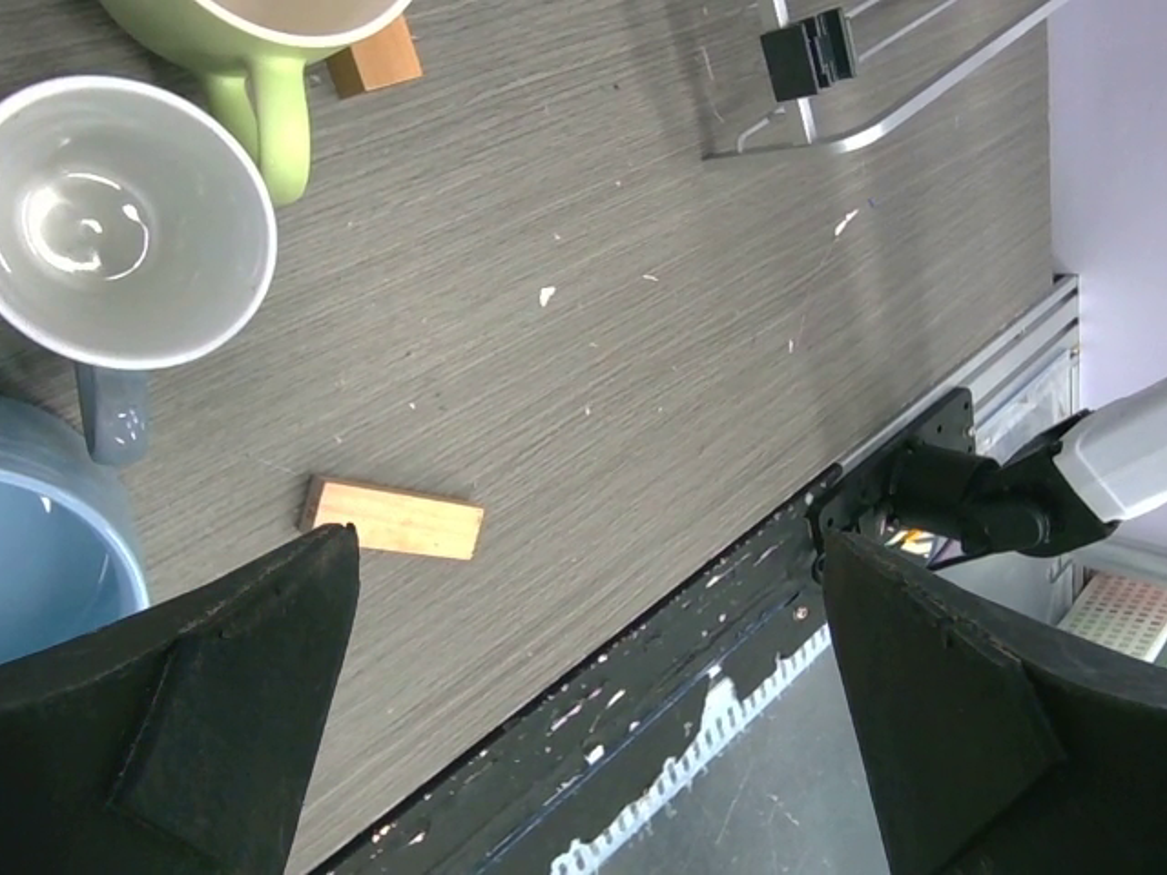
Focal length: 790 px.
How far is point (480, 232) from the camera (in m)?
0.34
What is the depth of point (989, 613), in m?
0.10
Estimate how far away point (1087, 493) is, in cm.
45.4
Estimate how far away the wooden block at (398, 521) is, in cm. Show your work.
Actual span: about 7.7 cm
Edge pixels: (304, 506), (478, 535)
Span in pixels = sqrt((478 - 304)^2 + (535 - 506)^2) = 176 px
Distance = focal length * actual span / span in pixels = 790 * 7.7 / 176 = 34.6 cm
